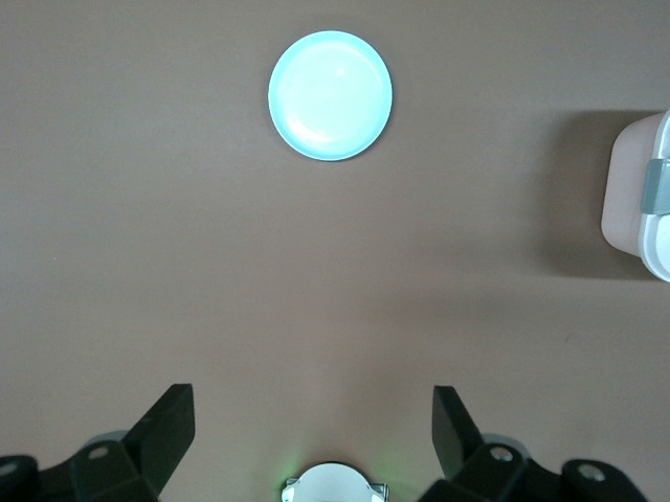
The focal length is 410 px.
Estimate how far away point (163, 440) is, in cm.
12.6
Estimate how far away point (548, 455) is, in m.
0.715
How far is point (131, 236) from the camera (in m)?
0.678
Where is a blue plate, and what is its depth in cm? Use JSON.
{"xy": [331, 93], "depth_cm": 61.4}
